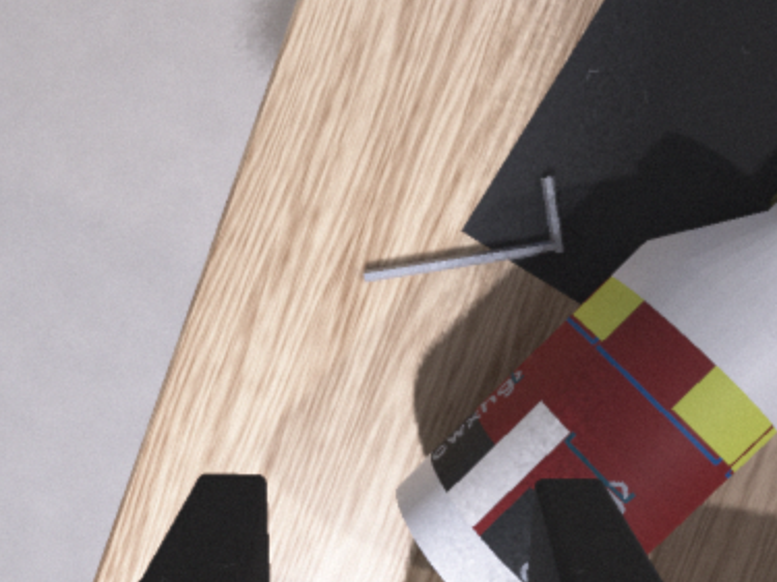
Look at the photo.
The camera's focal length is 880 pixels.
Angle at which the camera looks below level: 83°
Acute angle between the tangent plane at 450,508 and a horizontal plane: 45°
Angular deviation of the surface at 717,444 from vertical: 64°
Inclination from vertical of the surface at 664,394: 78°
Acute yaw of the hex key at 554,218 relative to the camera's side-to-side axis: 9°
